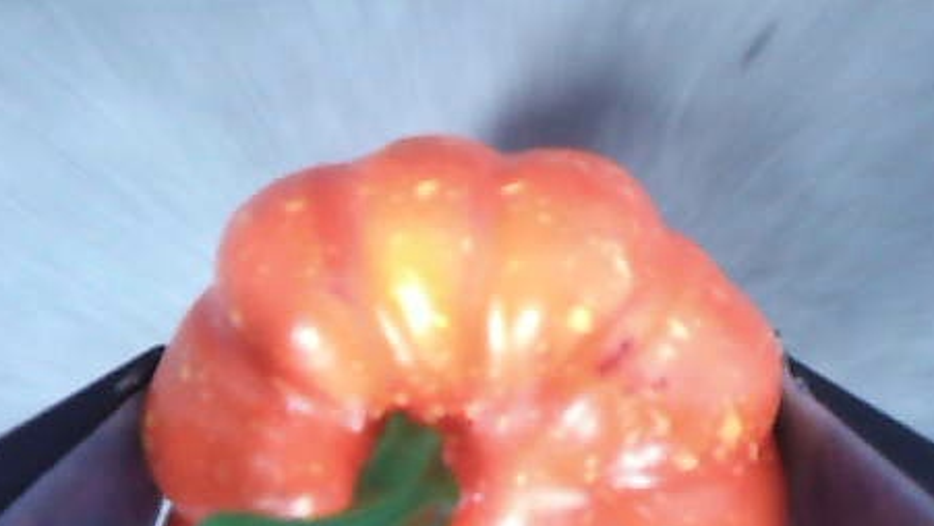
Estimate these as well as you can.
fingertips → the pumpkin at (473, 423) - 1.4 in
